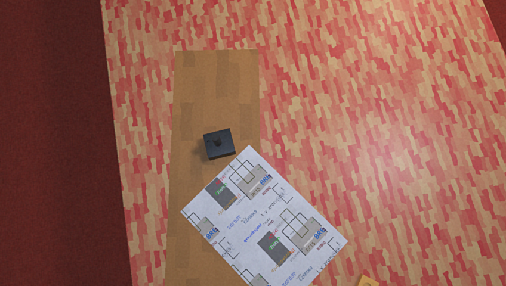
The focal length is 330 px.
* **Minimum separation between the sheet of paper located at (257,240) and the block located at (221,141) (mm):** 5 mm
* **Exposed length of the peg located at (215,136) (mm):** 53 mm
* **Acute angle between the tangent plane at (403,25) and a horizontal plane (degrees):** 0°
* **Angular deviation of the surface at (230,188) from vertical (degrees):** 90°
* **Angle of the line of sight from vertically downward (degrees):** 13°
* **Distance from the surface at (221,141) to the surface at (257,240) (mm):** 225 mm
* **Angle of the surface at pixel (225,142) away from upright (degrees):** 90°
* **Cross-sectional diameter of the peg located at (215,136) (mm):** 17 mm
